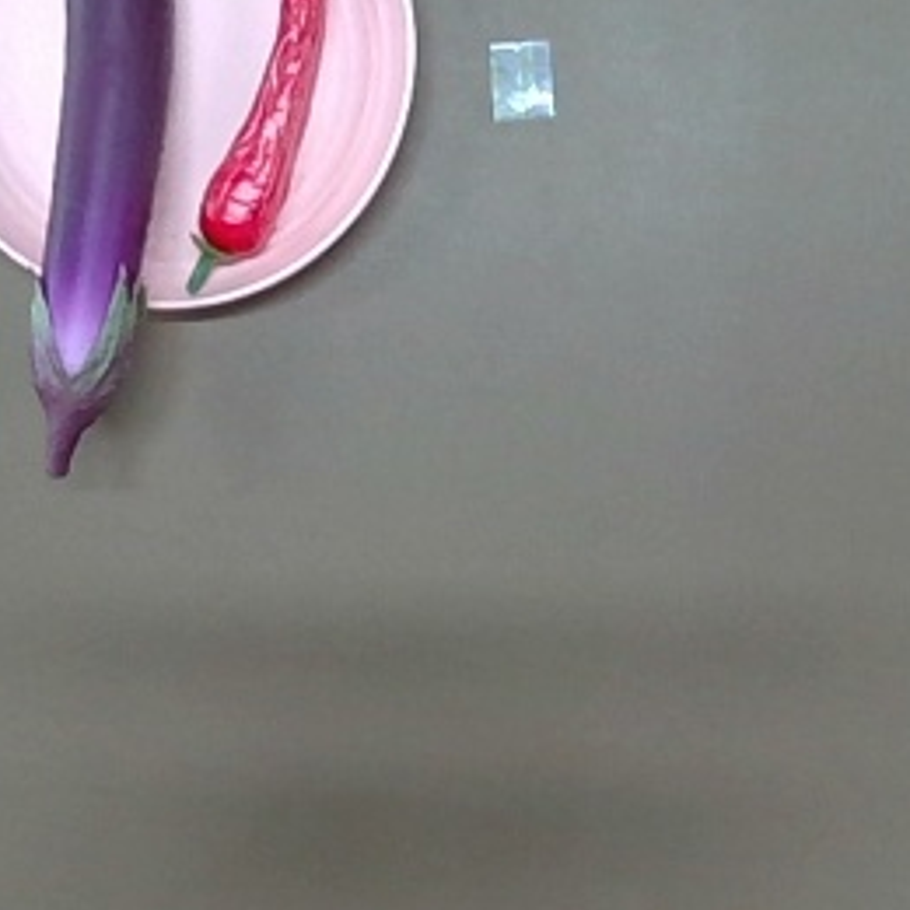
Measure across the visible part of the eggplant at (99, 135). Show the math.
Physical span ≈ 3.8 cm
Opposite edges: (58, 134), (163, 138)
Span in the image = √((163 - 58)² + (138 - 134)²) = 105 px
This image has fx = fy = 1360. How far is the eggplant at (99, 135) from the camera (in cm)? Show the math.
Depth = focal length × physical span / span in the image = 1360 × 3.8 / 105 = 49.2 cm
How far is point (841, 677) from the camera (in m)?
0.574
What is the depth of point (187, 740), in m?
0.585
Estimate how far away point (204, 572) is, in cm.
57.3
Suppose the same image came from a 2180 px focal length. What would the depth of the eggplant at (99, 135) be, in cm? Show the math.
Depth = focal length × physical span / span in the image = 2180 × 3.8 / 105 = 78.9 cm
